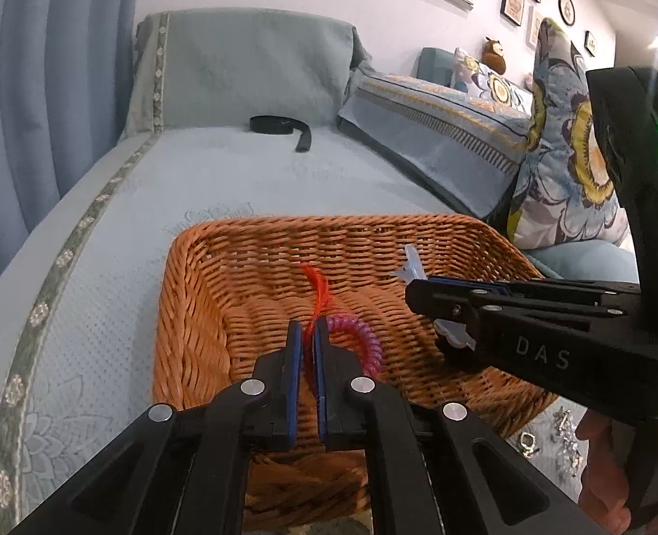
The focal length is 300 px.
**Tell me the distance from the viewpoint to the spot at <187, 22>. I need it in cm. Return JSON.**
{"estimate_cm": 64.4}

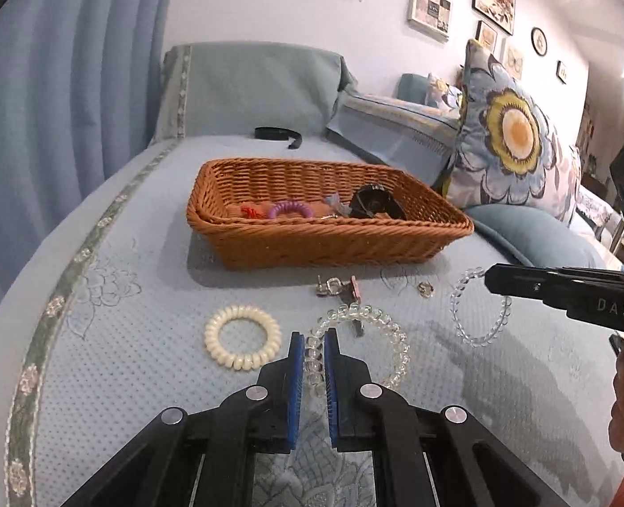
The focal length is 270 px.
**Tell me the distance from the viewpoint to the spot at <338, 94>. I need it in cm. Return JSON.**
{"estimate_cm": 110.4}

